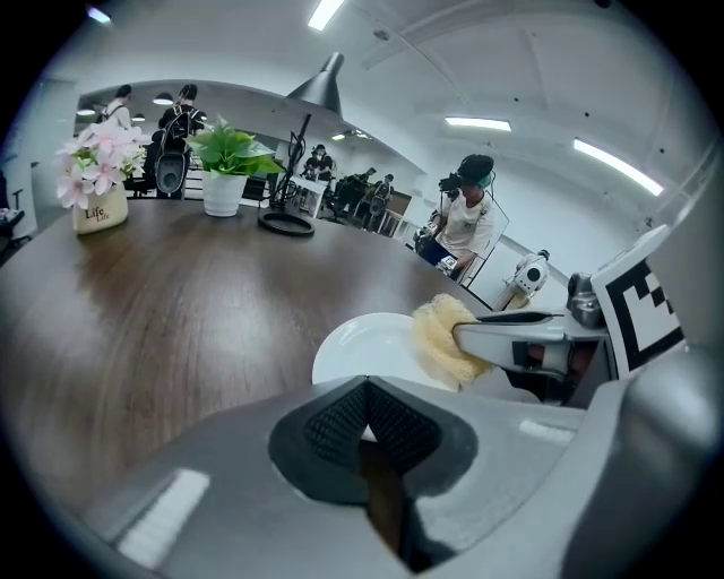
How far from the spot at (224,230) is the spot at (496,191), in cm? 414 cm.
Is the spot at (224,230) nearer the camera than the spot at (431,343) is? Answer yes or no. No.
Checking: how far is the spot at (490,392) from my camera right now, in cm? 17 cm.
